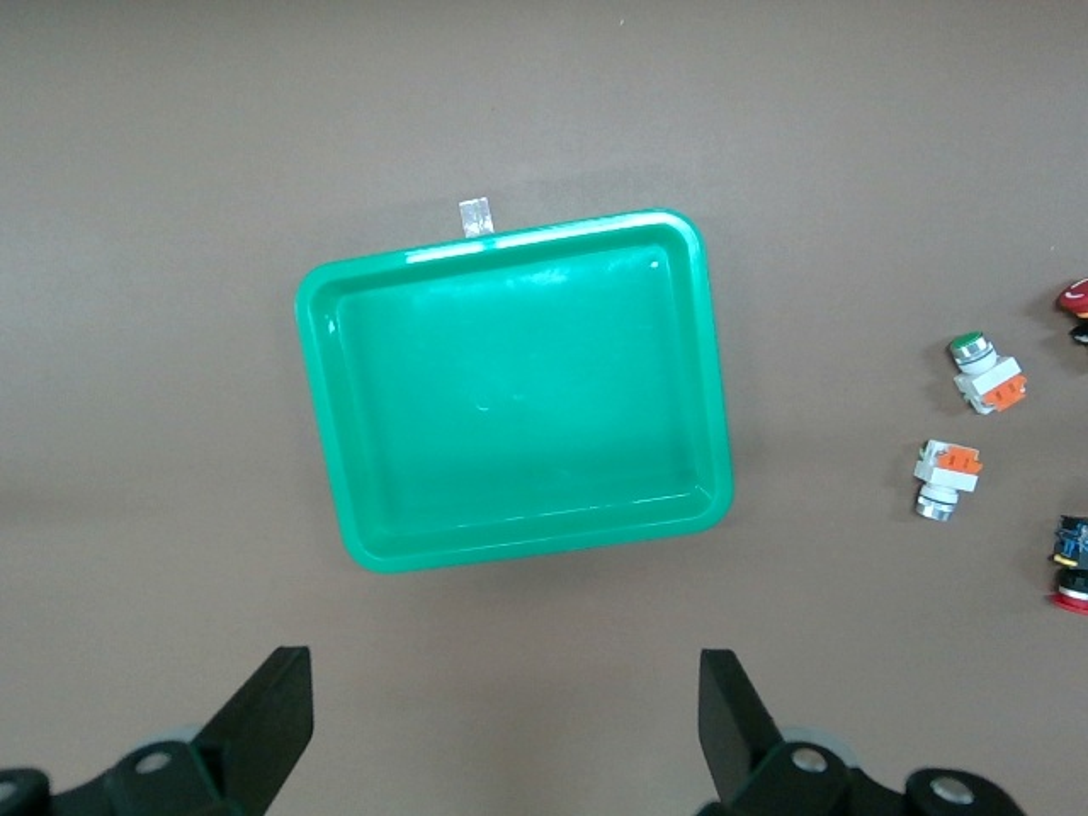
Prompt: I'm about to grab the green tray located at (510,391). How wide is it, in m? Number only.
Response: 0.33

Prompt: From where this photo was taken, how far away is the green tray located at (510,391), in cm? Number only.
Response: 57

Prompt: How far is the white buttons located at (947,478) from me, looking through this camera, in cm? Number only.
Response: 55

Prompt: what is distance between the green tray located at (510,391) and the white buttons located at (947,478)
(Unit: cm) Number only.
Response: 37

